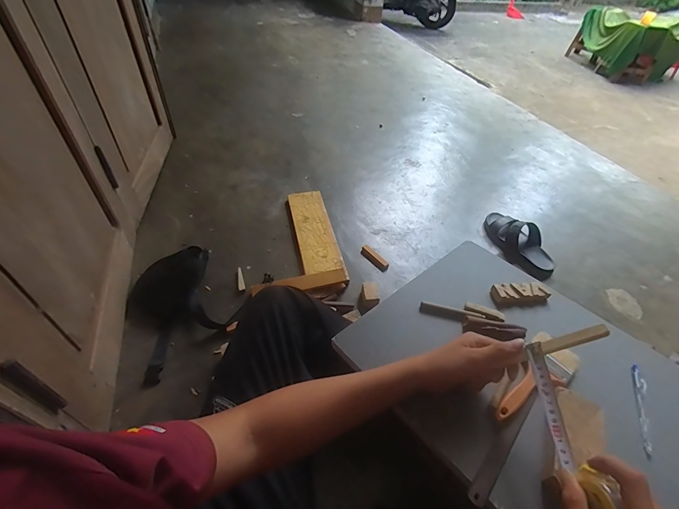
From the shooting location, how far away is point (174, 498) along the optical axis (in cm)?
26.1

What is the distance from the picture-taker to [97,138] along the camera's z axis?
865mm

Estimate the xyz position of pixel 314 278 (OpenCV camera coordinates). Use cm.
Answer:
(-6.6, 6.2, 89.3)

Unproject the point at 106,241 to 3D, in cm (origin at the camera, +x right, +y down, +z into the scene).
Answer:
(-58.5, -3.2, 85.1)

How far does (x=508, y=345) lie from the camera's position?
0.45 m

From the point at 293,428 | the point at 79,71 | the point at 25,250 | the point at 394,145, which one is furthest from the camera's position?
the point at 394,145

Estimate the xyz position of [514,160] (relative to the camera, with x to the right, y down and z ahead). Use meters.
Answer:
(0.838, -0.451, 1.623)

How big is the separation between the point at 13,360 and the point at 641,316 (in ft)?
4.48

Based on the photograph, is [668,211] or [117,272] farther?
[668,211]

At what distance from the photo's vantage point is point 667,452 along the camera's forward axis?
0.44m

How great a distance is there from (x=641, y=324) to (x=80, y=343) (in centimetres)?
135.1

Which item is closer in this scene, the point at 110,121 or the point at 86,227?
the point at 86,227

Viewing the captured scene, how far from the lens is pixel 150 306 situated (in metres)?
0.85

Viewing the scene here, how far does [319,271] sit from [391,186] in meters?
0.54

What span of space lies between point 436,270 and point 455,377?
253mm

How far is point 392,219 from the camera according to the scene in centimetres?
115.7

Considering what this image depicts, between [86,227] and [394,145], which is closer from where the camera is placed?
[86,227]

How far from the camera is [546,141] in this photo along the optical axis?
1802 mm

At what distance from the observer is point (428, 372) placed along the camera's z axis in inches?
17.44

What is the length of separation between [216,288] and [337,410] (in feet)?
1.88

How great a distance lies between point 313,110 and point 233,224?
3.329 feet

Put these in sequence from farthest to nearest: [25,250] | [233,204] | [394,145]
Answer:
[394,145] → [233,204] → [25,250]

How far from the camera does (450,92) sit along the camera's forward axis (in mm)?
2243
